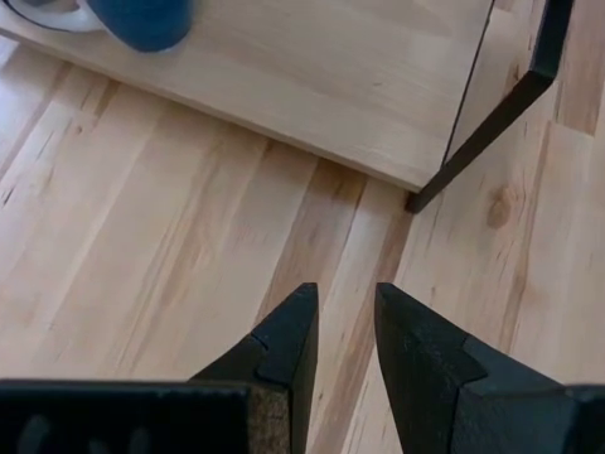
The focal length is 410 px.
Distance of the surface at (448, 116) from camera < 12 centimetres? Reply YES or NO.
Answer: NO
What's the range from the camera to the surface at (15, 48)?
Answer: 35.0 centimetres
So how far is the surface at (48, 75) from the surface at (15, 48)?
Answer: 3.9 centimetres
